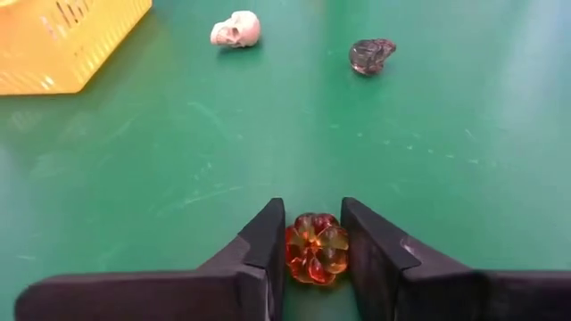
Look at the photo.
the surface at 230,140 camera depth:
14 cm
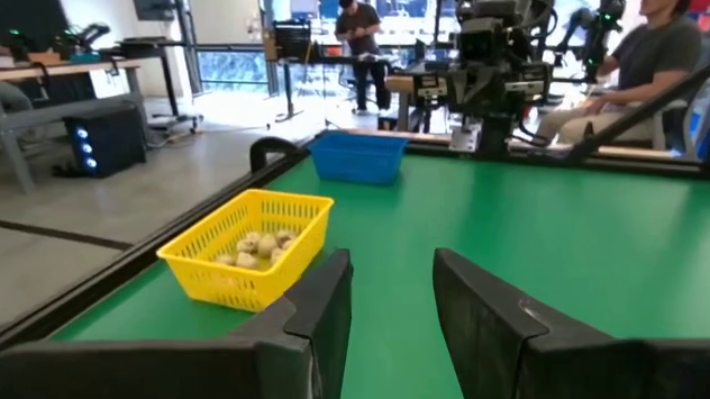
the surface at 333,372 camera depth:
8 cm
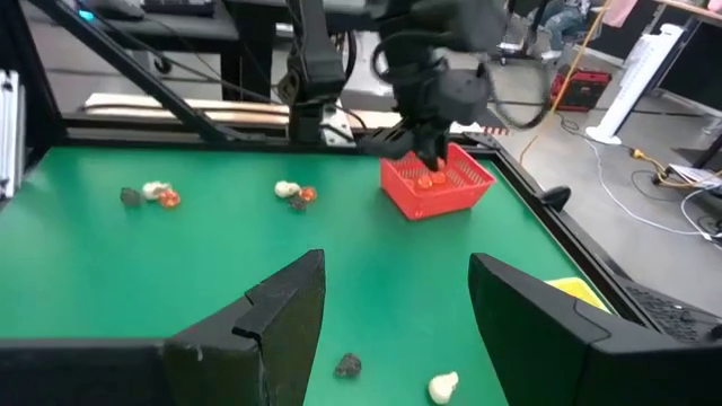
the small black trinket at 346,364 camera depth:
34 cm
